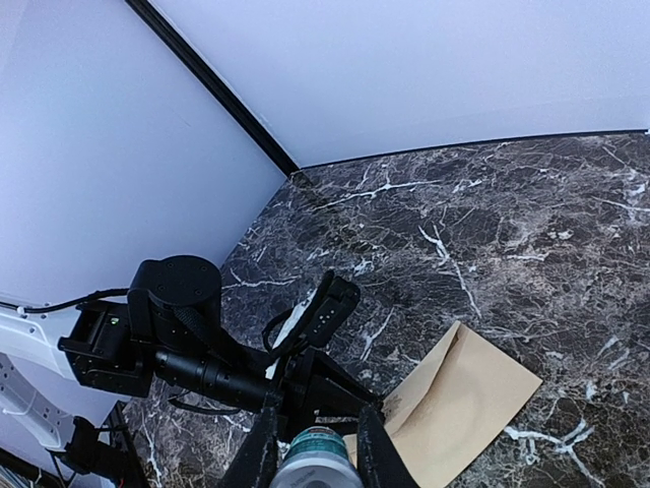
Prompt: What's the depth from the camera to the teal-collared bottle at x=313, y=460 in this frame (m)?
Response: Maybe 0.066 m.

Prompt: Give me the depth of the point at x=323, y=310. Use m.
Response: Its depth is about 0.254 m.

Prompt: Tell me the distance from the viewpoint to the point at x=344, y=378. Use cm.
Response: About 28.5 cm from the camera.

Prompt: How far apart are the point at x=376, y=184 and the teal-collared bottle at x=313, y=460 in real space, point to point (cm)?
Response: I'd say 54.9 cm.

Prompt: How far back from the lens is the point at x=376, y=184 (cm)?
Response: I'd say 58.4 cm.

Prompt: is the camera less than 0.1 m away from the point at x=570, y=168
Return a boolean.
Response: false

